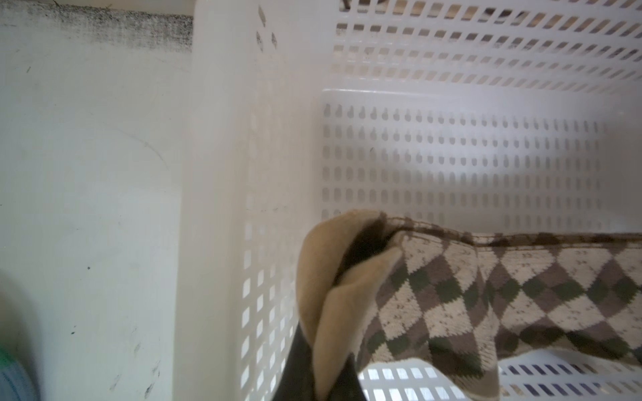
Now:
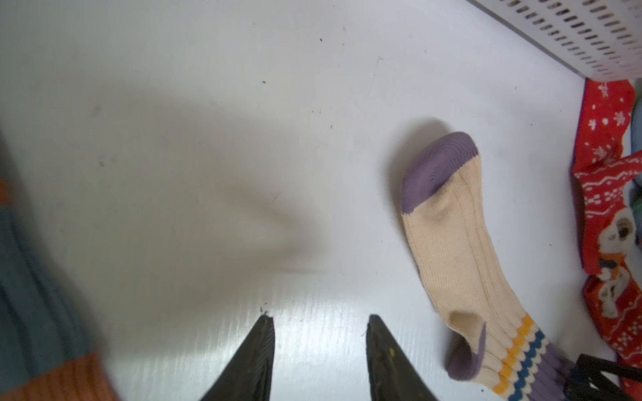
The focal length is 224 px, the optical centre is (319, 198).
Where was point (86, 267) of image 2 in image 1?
out of view
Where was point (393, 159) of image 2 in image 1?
out of view
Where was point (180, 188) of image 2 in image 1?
out of view
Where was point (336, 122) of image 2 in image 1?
out of view
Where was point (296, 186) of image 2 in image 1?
out of view
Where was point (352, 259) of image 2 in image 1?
out of view
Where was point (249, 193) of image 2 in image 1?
out of view
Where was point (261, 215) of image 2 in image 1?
out of view
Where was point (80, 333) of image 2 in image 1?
out of view
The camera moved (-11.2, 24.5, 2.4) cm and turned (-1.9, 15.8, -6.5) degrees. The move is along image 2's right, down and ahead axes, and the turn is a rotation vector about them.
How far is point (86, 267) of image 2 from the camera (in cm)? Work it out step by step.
Same point in image 1: out of view, so can't triangulate
Depth ≈ 9.5 cm
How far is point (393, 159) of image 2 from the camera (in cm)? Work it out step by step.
Same point in image 1: out of view, so can't triangulate
Depth ≈ 14.8 cm
